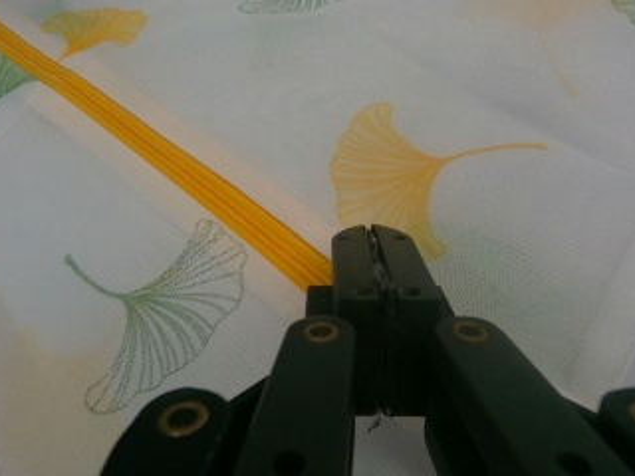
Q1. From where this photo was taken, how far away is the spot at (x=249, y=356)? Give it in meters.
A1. About 0.110 m.

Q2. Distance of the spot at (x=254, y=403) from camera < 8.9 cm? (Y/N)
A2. Y.

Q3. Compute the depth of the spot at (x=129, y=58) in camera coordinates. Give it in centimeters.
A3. About 16.7 cm.

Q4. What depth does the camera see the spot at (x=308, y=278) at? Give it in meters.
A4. About 0.117 m.

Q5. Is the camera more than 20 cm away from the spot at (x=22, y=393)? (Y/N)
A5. N.

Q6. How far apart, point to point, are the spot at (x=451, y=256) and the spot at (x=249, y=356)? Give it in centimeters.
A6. About 5.8 cm.

